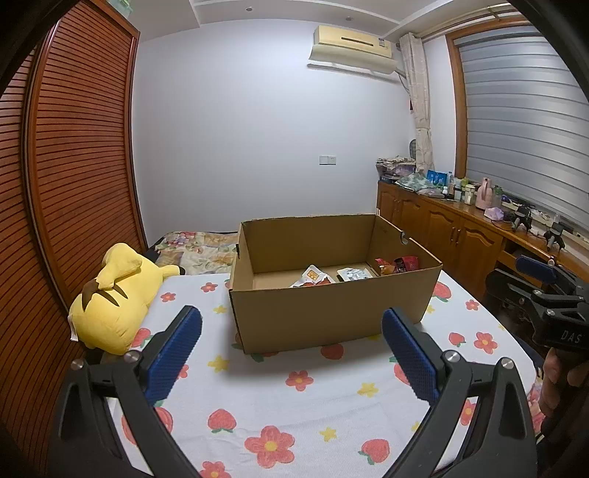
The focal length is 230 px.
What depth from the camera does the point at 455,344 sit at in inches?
10.99

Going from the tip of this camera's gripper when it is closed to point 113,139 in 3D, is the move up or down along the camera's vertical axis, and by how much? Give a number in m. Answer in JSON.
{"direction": "up", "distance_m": 0.543}

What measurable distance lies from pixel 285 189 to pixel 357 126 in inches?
38.96

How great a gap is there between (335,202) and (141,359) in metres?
2.330

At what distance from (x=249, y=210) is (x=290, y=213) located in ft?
1.342

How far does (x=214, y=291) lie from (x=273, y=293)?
24.1 centimetres

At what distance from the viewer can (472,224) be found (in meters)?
1.106

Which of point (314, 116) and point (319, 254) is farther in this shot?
point (314, 116)

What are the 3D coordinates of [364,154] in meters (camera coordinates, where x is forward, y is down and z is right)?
(2.124, -0.921, 0.746)

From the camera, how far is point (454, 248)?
1.290m

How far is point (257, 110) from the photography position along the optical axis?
178.2 cm

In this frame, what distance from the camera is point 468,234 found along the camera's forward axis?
115.0cm

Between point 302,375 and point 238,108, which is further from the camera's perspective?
point 238,108

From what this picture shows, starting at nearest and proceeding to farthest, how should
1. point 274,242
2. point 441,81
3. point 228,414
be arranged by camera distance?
point 228,414, point 274,242, point 441,81

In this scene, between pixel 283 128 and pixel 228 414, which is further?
pixel 283 128

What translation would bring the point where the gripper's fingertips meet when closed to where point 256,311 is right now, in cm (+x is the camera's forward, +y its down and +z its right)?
(13.1, 4.6, -4.3)

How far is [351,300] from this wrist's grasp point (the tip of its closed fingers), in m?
0.169

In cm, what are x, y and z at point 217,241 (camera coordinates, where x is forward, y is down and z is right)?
(136.5, -1.8, -46.9)

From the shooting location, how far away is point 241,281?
0.325 metres

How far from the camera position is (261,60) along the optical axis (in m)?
1.574

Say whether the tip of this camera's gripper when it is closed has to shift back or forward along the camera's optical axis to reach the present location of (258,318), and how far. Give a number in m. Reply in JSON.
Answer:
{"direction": "forward", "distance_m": 0.137}

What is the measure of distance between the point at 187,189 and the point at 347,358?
2.106 m

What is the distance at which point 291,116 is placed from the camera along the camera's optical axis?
1860mm

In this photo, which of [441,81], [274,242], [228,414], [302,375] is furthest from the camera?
[441,81]

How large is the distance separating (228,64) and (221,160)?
37.91 inches

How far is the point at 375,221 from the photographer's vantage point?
0.490 meters

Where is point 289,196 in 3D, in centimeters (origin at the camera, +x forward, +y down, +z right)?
(217.9, -46.6, -3.1)
